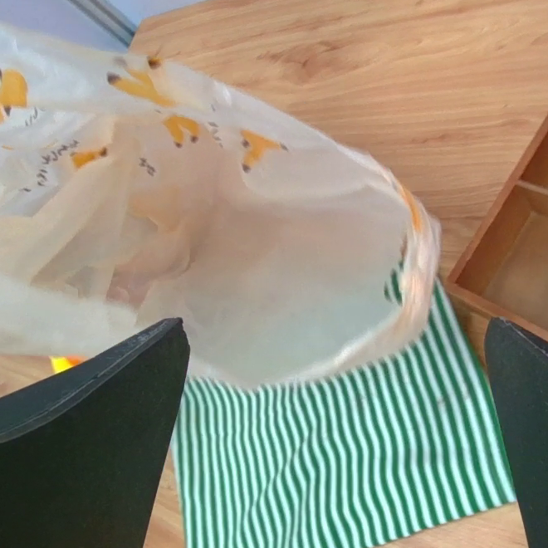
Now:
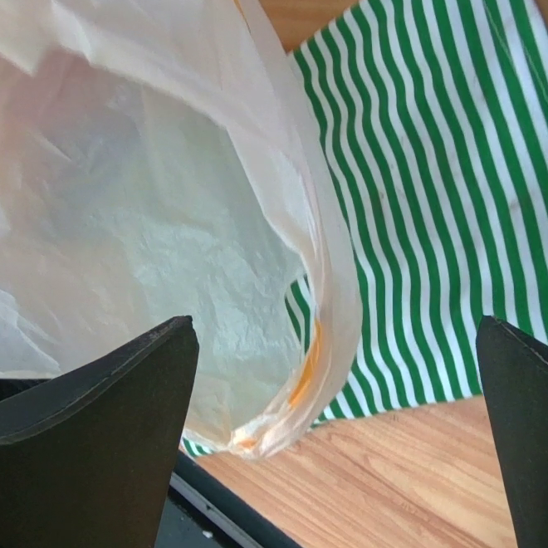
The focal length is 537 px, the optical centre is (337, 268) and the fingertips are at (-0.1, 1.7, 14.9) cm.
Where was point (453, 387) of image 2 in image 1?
[409, 527]
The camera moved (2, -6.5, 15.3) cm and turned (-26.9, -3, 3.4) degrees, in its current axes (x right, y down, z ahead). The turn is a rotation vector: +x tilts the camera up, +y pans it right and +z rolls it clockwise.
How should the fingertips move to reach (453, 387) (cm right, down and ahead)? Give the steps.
Match in image 1: (409, 527)
Lens distortion: small
Without the rotation = (409, 527) rotated by (26.9, 3, -3.4) degrees = (437, 253)
Parallax in y = 253 - 387 = -134 px
Pixels from centre = 253 - 268 = -15 px
Depth = (focal length * move down - pixels from centre * move ahead) / parallax = (537 * (-6.5) - (-15) * 15.3) / (-134) = (-3490.5 - (-229.5)) / (-134) = -3261 / (-134) = 24.3 cm
Right of the camera = (x - centre x) * depth / focal length = (453 - 337) * 24.3 / 537 = 5.2 cm
Down from the camera = (y - centre y) * depth / focal length = (387 - 268) * 24.3 / 537 = 5.4 cm
Offset = (right, down, depth) - fingertips = (5.2, 5.4, 24.3) - (-0.1, 1.7, 14.9) = (5.3, 3.7, 9.4) cm
Between the fingers? no
